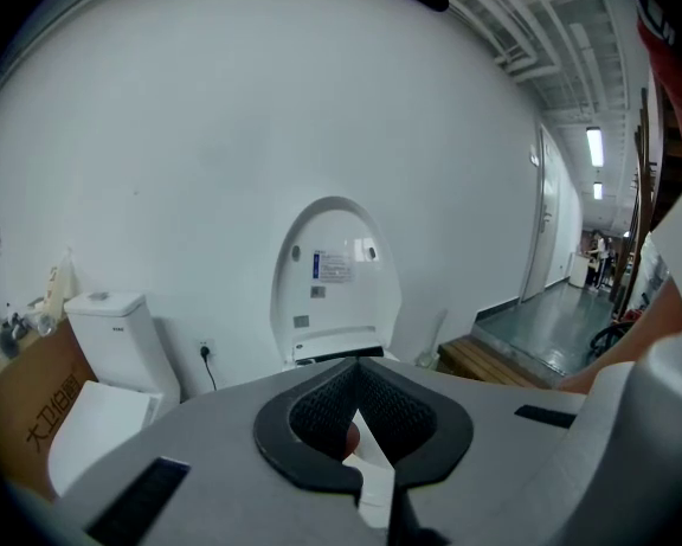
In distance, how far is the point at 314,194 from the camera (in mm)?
586

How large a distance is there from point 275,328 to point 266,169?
504 millimetres

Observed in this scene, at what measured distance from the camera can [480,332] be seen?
3.378ft

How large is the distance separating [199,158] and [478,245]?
1396mm

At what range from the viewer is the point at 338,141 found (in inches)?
21.93

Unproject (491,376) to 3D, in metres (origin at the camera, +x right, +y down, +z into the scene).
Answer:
(0.854, 0.601, 0.745)

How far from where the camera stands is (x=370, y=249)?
616 mm

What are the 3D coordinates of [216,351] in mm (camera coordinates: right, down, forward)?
(-527, 328, 641)

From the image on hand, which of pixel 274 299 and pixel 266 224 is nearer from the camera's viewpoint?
pixel 274 299

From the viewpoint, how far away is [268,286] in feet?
2.07

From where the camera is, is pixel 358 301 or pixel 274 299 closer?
pixel 274 299

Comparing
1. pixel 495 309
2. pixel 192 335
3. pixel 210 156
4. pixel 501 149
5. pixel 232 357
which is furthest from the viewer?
pixel 495 309

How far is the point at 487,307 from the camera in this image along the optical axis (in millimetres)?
1086

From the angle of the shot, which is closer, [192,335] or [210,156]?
[210,156]

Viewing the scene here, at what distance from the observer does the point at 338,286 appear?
0.60 m

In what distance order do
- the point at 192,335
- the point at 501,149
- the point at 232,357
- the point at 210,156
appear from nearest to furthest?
1. the point at 210,156
2. the point at 192,335
3. the point at 232,357
4. the point at 501,149

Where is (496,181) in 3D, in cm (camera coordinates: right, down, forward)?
(100.9, -59.9, 85.0)

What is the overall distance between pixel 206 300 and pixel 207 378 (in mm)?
416

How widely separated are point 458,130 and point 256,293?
1245 millimetres

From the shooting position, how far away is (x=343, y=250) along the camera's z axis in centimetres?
59.6

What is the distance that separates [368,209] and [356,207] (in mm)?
101

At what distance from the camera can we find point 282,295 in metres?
0.54

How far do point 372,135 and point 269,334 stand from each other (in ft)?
2.91
